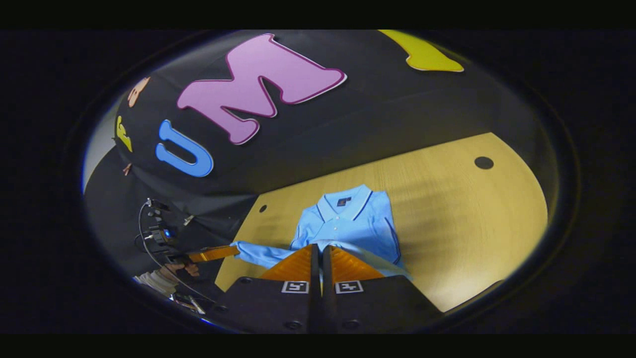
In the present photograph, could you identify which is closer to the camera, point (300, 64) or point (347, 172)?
point (300, 64)

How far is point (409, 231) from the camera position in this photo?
0.274 meters

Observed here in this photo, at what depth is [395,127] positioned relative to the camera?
360 millimetres

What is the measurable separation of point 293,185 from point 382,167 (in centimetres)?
42.4

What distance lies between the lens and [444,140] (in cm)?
37.1

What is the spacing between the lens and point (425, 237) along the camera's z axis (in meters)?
0.242

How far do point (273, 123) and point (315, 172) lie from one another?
0.276 m

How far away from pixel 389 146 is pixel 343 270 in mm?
439

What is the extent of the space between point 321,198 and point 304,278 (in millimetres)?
432

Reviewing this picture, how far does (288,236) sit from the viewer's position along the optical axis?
48.4 cm

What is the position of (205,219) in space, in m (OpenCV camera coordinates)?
(-0.674, 0.246, 0.743)

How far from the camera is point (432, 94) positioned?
24.3 centimetres

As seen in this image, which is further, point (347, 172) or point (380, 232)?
point (347, 172)

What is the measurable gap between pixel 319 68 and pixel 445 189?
40.0cm

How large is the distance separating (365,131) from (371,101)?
0.336 feet

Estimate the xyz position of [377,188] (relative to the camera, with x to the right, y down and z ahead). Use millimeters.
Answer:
(165, 16, 421)

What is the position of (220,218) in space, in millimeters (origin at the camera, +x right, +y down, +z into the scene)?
(-574, 236, 780)

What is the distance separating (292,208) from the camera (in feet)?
1.961

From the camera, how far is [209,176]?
565 mm

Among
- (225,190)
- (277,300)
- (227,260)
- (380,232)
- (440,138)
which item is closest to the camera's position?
(277,300)

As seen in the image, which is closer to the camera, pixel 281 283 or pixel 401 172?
pixel 281 283

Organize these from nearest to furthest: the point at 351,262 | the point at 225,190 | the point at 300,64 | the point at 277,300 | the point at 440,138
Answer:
1. the point at 277,300
2. the point at 351,262
3. the point at 300,64
4. the point at 440,138
5. the point at 225,190

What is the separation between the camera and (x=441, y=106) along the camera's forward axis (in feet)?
0.865
